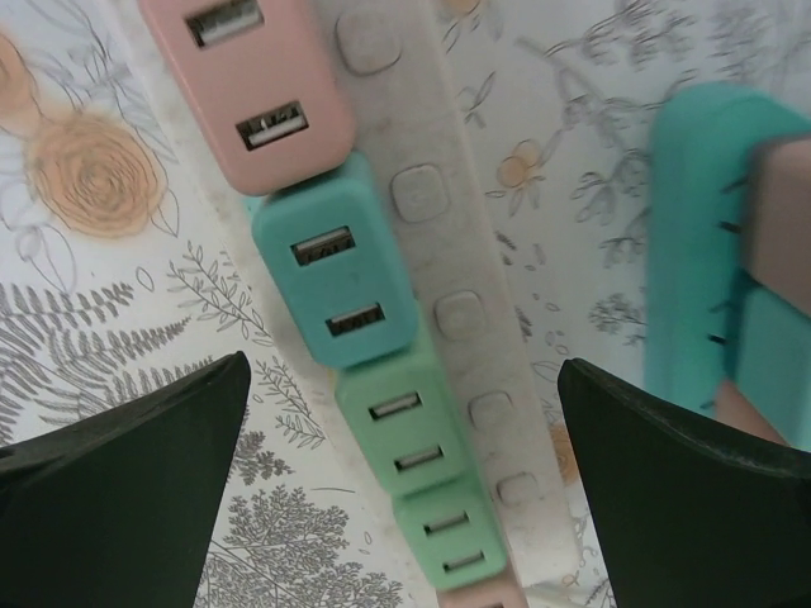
A gripper sweeps horizontally across the image from the left edge to the right edge. Which does it pass first, the teal plug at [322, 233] or the white power strip?
Answer:
the teal plug
In a Ken Burns effect going from the white power strip to the teal plug, does the view drift right or left?
Answer:
left
To bring the camera into contact with one of the white power strip or the teal plug, which needs less travel?
Answer:
the teal plug
